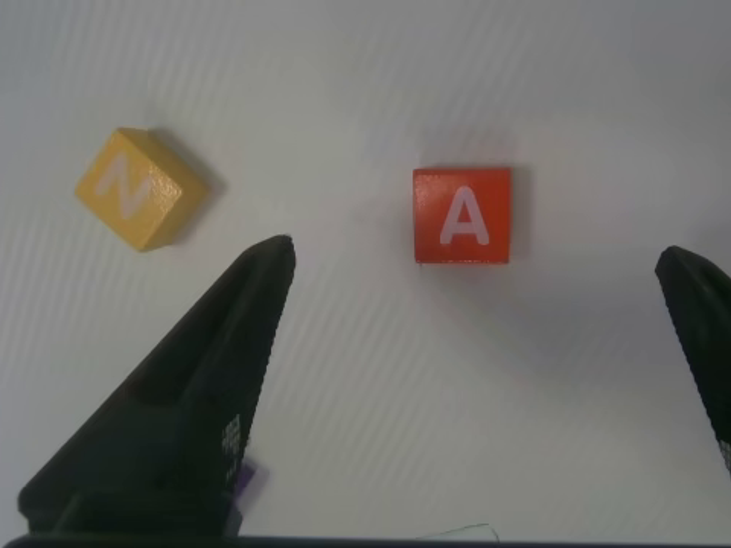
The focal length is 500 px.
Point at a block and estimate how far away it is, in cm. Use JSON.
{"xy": [140, 189], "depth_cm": 16.1}
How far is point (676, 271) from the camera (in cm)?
11.4
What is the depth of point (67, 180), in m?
0.18
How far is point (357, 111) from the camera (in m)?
0.16
